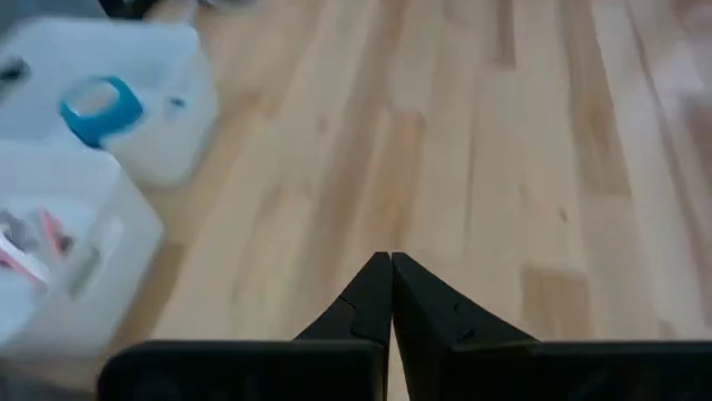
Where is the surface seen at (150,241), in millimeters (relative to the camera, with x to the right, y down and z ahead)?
(-167, 30, 288)

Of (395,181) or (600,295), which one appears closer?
(600,295)

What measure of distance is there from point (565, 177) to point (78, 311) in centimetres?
38.0

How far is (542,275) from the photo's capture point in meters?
0.27

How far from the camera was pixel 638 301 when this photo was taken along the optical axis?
9.93 inches

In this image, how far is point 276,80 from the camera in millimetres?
409

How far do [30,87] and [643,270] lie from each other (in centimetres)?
57.6

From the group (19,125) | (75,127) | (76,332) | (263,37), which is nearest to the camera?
(76,332)

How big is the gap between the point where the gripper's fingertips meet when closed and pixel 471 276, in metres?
0.18

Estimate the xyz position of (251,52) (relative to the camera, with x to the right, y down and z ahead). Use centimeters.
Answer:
(-13.1, -18.5, 44.1)

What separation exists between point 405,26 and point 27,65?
40.8cm

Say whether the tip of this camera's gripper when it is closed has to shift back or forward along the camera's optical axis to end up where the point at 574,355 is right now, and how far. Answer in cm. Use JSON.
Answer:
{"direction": "back", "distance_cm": 7.4}

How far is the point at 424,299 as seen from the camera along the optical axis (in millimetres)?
74

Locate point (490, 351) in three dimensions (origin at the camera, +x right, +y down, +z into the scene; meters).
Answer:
(0.017, 0.019, 0.045)

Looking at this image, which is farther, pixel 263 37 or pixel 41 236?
pixel 263 37

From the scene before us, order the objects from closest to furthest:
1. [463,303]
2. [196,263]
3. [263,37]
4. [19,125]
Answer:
[463,303] < [196,263] < [19,125] < [263,37]

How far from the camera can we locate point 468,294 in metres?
0.26

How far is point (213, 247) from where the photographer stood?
0.30 meters

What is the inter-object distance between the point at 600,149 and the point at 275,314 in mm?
316

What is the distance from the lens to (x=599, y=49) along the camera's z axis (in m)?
0.40

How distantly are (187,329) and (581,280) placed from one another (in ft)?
0.96

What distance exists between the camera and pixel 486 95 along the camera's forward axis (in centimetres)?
37.3

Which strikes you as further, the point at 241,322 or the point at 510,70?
the point at 510,70

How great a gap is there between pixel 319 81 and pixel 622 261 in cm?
33.0

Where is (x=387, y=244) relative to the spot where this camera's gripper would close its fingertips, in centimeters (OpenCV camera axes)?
(1.4, 1.3, 18.1)

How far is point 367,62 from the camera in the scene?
414mm

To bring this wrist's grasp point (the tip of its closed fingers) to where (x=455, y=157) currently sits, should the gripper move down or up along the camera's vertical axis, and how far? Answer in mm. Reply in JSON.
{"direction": "up", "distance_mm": 62}
